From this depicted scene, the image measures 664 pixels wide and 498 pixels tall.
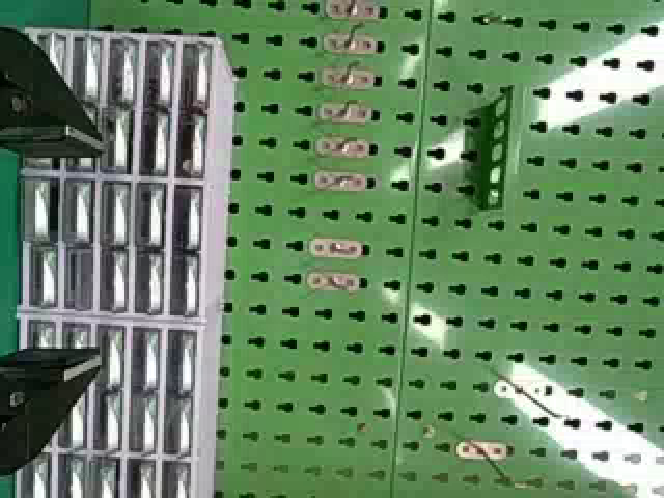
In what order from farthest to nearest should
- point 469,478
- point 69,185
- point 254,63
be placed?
point 469,478 > point 254,63 > point 69,185

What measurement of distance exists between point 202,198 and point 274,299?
0.23m

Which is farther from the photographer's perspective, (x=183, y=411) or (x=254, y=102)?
(x=254, y=102)

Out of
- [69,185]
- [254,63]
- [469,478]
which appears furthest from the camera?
[469,478]

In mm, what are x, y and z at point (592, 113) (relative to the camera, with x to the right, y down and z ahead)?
(398, -209, 722)

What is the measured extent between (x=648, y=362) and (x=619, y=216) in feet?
0.79

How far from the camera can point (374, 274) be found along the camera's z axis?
27.85 inches

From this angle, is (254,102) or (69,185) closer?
(69,185)

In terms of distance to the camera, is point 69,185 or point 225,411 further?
point 225,411

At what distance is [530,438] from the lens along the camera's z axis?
0.74 meters

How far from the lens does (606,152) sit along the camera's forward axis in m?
0.73

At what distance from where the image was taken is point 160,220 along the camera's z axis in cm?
51.7

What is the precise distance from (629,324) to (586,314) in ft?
0.24

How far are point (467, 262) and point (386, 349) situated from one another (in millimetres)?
190

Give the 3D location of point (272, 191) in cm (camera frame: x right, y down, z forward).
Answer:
(-9.3, -8.8, 68.8)

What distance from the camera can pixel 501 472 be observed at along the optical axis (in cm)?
73.6

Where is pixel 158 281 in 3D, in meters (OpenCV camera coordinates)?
(-0.208, 0.039, 0.519)

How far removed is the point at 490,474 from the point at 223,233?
575 mm

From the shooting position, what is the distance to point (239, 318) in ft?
2.27

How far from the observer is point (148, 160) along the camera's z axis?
52.4cm

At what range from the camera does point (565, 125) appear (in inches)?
28.33

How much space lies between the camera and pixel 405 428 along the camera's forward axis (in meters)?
0.72

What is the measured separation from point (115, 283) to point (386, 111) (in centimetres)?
46.3
